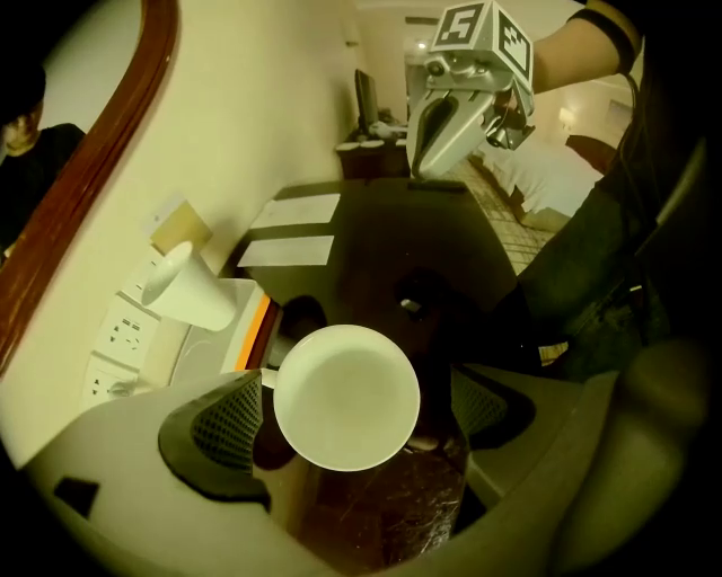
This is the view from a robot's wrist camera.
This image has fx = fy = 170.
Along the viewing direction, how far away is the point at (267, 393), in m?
Depth: 0.169 meters.
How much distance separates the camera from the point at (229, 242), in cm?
33.4 centimeters or so.
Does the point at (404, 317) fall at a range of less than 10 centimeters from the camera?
no
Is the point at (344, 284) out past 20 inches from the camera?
no
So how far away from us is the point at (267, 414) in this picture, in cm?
Approximately 15.6 centimeters.
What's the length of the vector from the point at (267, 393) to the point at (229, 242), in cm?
About 34.0 centimeters apart.
